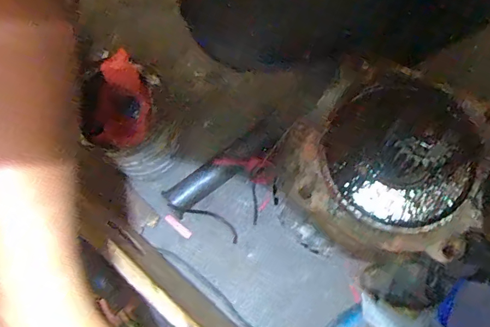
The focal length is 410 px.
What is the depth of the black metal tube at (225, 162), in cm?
63.2
